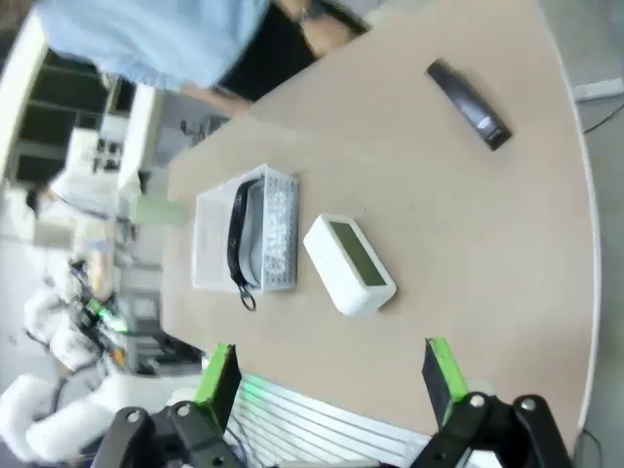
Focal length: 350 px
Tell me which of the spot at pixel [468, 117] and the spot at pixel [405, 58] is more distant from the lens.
the spot at pixel [405, 58]
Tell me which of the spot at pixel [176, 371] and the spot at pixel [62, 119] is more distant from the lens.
the spot at pixel [62, 119]
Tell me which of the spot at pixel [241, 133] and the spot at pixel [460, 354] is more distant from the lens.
the spot at pixel [241, 133]
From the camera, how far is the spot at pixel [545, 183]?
31.1 cm
